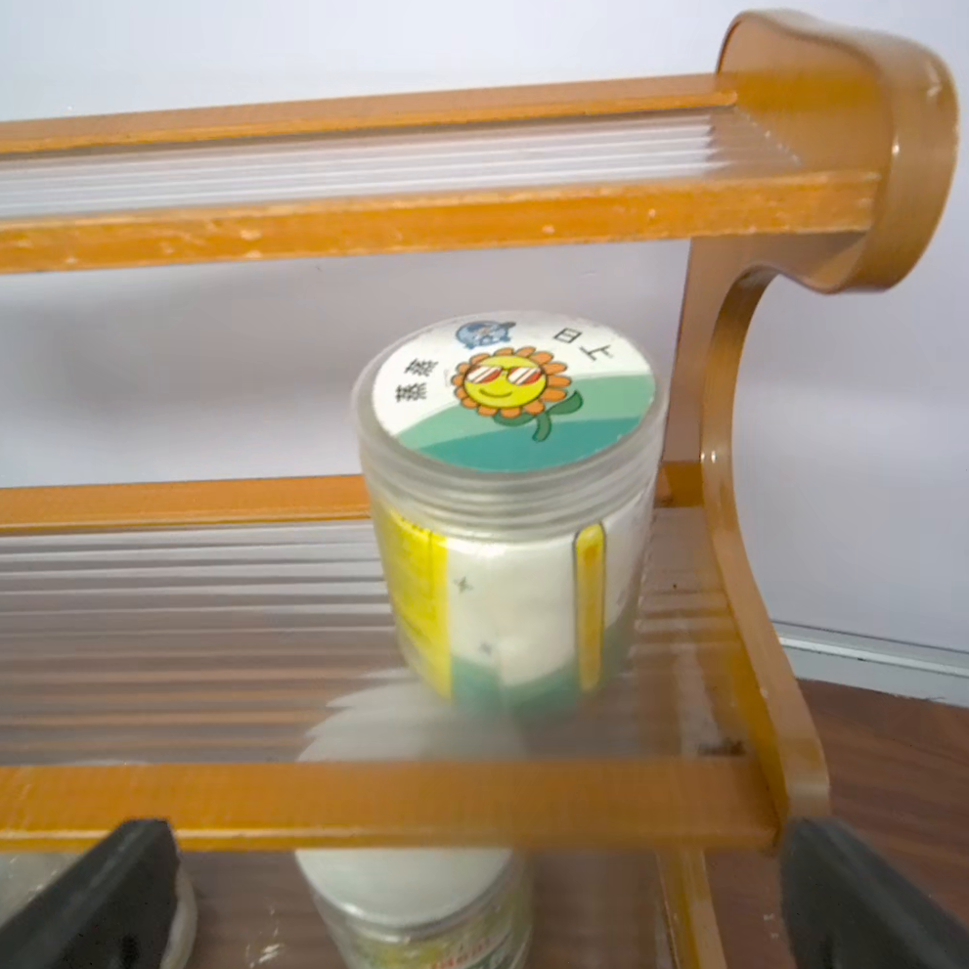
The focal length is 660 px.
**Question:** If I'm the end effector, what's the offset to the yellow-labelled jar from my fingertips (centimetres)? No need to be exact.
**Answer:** 1 centimeter right, 0 centimeters up and 7 centimeters forward

